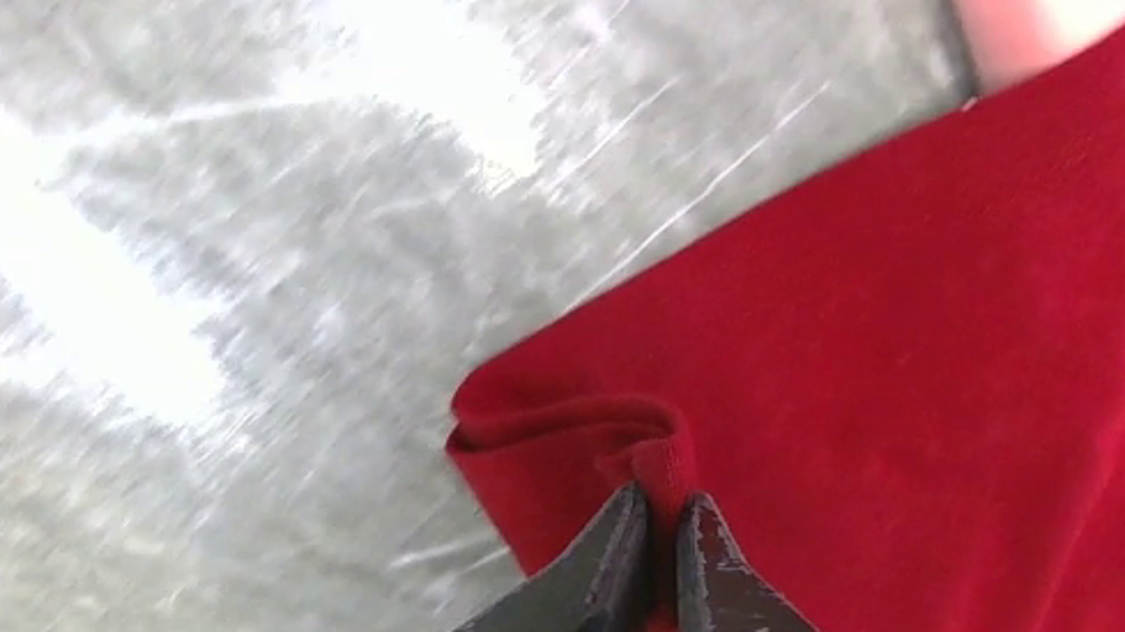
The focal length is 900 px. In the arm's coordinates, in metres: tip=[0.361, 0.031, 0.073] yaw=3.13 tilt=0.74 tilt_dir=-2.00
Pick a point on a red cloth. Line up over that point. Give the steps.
Red cloth: pixel (1054, 391)
Where the gripper would land: (600, 444)
Gap right in the picture: about 0.117 m
Gap up in the picture: about 0.004 m
Picture right, in the arm's axes = (cos(yaw), sin(yaw)) = (cos(3.13), sin(3.13)) = (-1.000, 0.012)
Picture up, in the arm's axes = (-sin(yaw), cos(yaw)) = (-0.012, -1.000)
Move = gap right * picture right + gap up * picture up = 0.117 * (-1.000, 0.012) + 0.004 * (-0.012, -1.000) = (-0.117, -0.003) m
Target = tip + move = (0.361, 0.031) + (-0.117, -0.003) = (0.244, 0.028) m
Distance to move = sqrt((-0.117)^2 + (-0.003)^2) = 0.117 m
Lined up already (within 0.02 m)? 0.117 >= 0.02, so no
